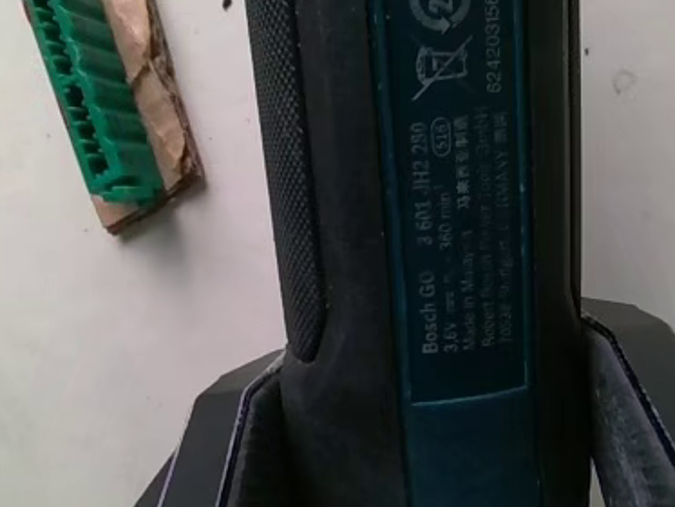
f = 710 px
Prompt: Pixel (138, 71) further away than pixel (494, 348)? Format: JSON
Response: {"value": true}

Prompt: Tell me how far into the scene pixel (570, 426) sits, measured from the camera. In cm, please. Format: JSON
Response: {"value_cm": 7.6}

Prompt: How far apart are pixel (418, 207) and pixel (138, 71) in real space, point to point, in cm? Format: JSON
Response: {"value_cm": 10.4}

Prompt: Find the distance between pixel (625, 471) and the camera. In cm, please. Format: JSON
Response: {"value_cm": 7.0}

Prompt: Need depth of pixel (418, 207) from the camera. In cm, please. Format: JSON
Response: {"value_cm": 6.7}

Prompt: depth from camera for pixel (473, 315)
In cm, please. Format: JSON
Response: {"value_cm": 6.9}

